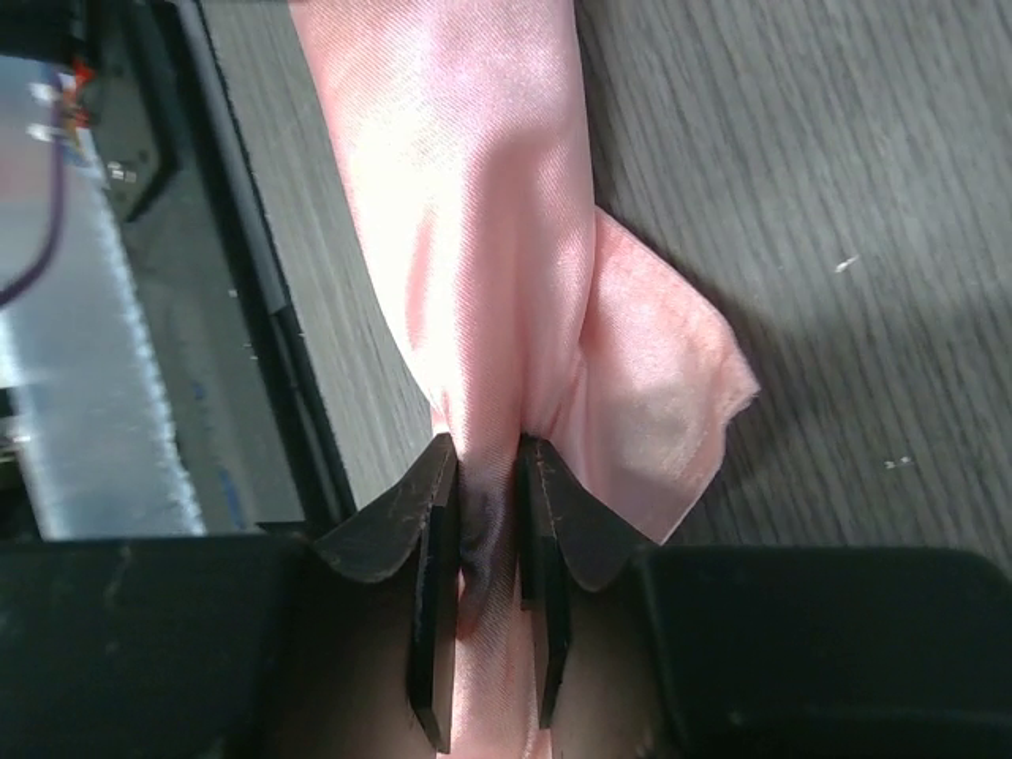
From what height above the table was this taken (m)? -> 0.116
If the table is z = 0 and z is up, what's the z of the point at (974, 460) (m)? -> 0.000
